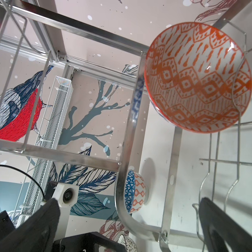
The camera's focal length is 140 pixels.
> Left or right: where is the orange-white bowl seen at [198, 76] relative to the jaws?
Right.
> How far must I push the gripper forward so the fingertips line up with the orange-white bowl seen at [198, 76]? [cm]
13.3 centimeters.
